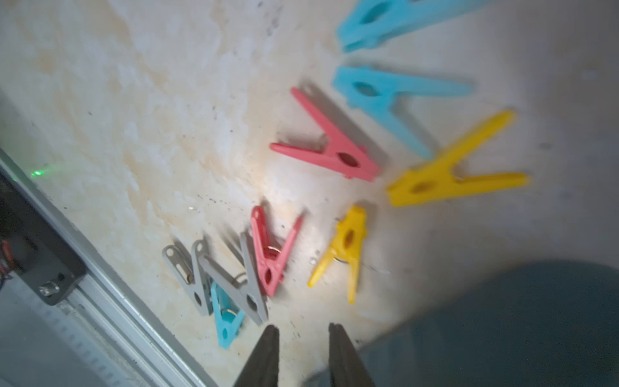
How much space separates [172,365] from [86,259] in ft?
0.398

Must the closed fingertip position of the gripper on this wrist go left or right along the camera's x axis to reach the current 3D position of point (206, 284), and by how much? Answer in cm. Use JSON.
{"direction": "left", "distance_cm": 7.3}

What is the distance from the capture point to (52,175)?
0.170 meters

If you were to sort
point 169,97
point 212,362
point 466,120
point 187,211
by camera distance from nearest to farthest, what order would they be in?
point 466,120, point 169,97, point 187,211, point 212,362

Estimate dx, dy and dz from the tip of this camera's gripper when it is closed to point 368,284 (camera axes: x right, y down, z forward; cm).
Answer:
(3.8, -0.3, 3.8)

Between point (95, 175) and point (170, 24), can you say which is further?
point (95, 175)

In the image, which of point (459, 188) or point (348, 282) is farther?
point (348, 282)

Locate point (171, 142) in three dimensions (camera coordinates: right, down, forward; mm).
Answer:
(-84, -34, 136)

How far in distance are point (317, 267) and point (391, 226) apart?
0.050 meters

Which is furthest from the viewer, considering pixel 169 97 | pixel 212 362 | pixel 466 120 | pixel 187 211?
pixel 212 362

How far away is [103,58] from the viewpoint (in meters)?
0.128

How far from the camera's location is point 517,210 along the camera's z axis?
0.102 meters

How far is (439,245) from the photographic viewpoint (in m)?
0.116

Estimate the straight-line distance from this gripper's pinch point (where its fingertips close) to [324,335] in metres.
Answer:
0.072

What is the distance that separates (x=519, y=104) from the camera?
0.090 metres

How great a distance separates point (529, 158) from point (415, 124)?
0.164 feet

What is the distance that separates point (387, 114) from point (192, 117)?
108 mm

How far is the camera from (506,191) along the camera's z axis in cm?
10.1

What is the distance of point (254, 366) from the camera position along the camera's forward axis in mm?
68

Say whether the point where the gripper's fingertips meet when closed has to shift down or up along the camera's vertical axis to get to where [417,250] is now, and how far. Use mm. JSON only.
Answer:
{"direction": "up", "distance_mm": 25}

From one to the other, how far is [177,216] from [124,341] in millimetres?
158

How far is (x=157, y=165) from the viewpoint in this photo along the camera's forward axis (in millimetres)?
144

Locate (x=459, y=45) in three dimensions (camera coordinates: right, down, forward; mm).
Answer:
(63, -59, 88)

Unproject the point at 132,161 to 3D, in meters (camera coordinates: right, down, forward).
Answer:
(-0.118, -0.025, 0.147)

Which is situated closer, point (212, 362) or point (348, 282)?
point (348, 282)

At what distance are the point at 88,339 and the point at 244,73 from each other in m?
0.292

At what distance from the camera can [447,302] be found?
12.4 cm
